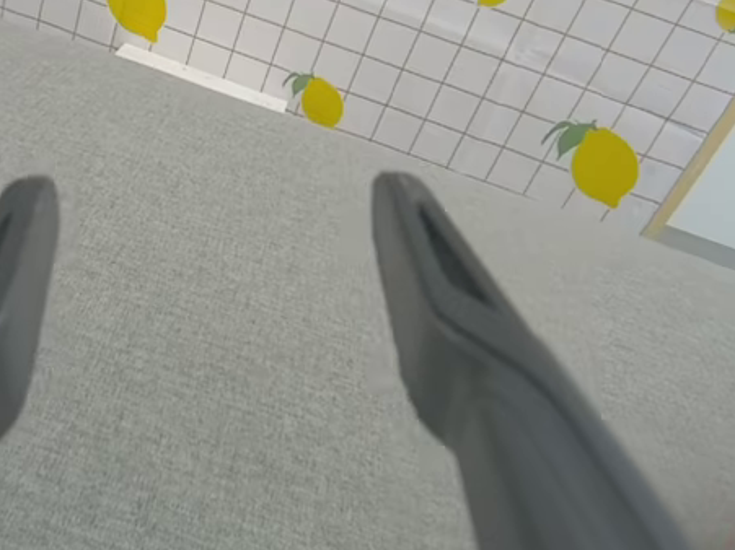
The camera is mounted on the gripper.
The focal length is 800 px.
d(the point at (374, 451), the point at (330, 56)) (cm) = 74
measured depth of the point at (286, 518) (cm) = 24
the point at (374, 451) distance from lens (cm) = 27
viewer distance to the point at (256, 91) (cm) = 95
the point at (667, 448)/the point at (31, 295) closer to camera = point at (31, 295)
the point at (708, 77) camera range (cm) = 94
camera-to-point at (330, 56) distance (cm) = 94
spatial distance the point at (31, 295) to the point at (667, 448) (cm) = 29
